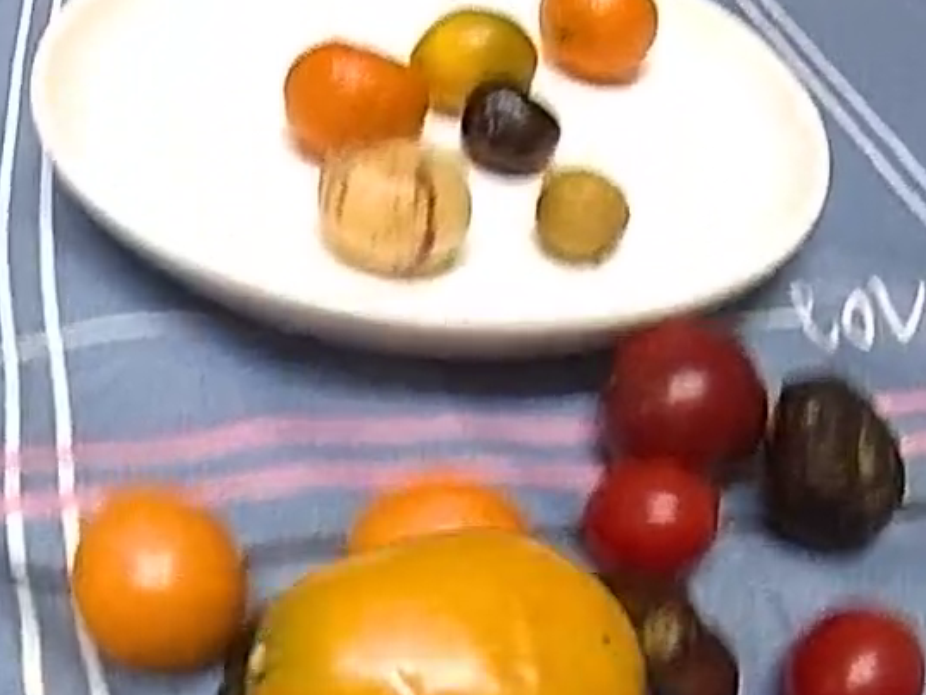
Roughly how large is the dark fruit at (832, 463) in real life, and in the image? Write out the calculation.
Real size ≈ 4.3 cm
Endpoints: (832, 376), (832, 554)
Apparent size = 554 - 376 = 178 px
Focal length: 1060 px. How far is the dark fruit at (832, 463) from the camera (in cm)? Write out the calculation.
Depth = focal length × real size / apparent size = 1060 × 4.3 / 178 = 25.6 cm
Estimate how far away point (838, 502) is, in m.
0.240
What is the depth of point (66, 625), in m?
0.214
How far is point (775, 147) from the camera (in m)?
0.339
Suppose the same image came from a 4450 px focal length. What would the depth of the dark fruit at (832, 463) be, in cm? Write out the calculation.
Depth = focal length × real size / apparent size = 4450 × 4.3 / 178 = 107.5 cm
